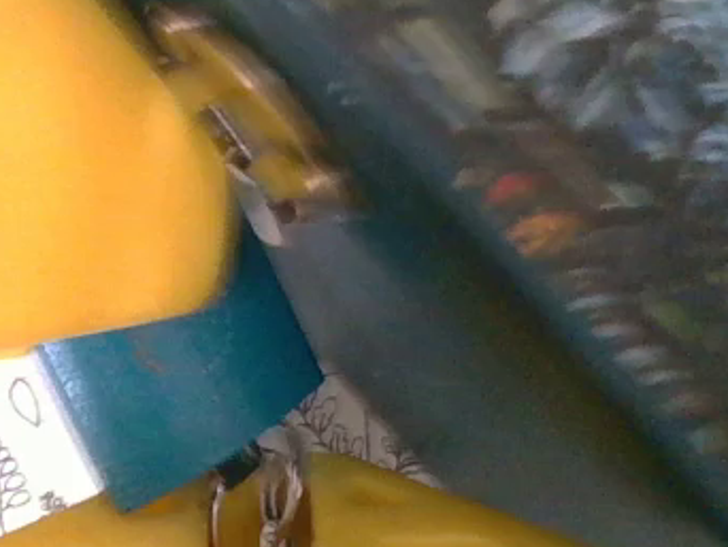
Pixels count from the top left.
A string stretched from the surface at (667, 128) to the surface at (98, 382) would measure 0.05 m.
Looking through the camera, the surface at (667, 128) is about 0.06 m away.
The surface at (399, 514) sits 0.08 m from the camera.
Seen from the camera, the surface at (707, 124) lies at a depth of 0.06 m.
